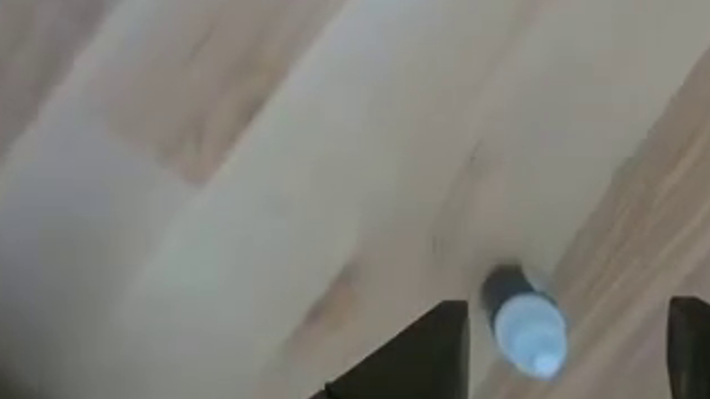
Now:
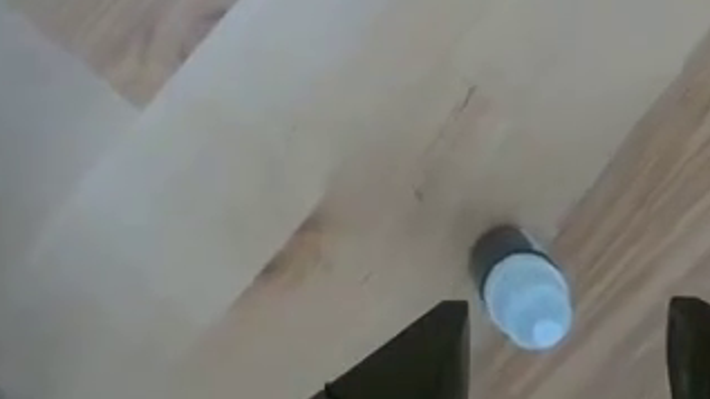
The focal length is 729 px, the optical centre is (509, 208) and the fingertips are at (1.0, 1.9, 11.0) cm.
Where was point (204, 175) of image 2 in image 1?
[254, 240]
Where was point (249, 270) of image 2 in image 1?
[296, 315]
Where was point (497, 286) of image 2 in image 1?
[505, 321]
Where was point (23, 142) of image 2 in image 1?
[104, 225]
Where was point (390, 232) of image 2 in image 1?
[413, 276]
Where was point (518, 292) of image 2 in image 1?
[522, 327]
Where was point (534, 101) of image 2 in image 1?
[528, 160]
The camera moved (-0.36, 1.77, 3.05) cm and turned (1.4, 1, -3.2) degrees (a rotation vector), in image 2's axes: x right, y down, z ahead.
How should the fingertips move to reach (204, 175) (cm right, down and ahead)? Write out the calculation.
Match in image 1: (254, 240)
Lens distortion: small
Without the rotation = (254, 240) rotated by (-1.4, -1, 3.2) degrees = (237, 243)
Parallax in y = 243 - 175 = 68 px
Pixels from centre = 243 - 208 = 35 px
Depth = (focal length · move down - pixels from centre · move ahead) / parallax = (729 · 1.77 - 35 · 3.05) / 68 = (1290.33 - 106.75) / 68 = 1183.58 / 68 = 17.4 cm
Right of the camera = (x - centre x) · depth / focal length = (204 - 509) · 17.4 / 729 = -7.3 cm
Down from the camera = (y - centre y) · depth / focal length = (175 - 208) · 17.4 / 729 = -0.8 cm
From the fingertips = (right, down, depth) - fingertips = (-7.3, -0.8, 17.4) - (1.0, 1.9, 11.0) = (-8.3, -2.7, 6.4) cm
Is that point where the fingertips would close? no
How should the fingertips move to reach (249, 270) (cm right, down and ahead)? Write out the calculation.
Match in image 1: (296, 315)
Lens distortion: small
Without the rotation = (296, 315) rotated by (-1.4, -1, 3.2) degrees = (275, 321)
Parallax in y = 321 - 270 = 51 px
Pixels from centre = 321 - 208 = 113 px
Depth = (focal length · move down - pixels from centre · move ahead) / parallax = (729 · 1.77 - 113 · 3.05) / 51 = (1290.33 - 344.65) / 51 = 945.68 / 51 = 18.5 cm
Right of the camera = (x - centre x) · depth / focal length = (249 - 509) · 18.5 / 729 = -6.6 cm
Down from the camera = (y - centre y) · depth / focal length = (270 - 208) · 18.5 / 729 = 1.6 cm
From the fingertips = (right, down, depth) - fingertips = (-6.6, 1.6, 18.5) - (1.0, 1.9, 11.0) = (-7.6, -0.3, 7.5) cm
Is that point where the fingertips would close? no
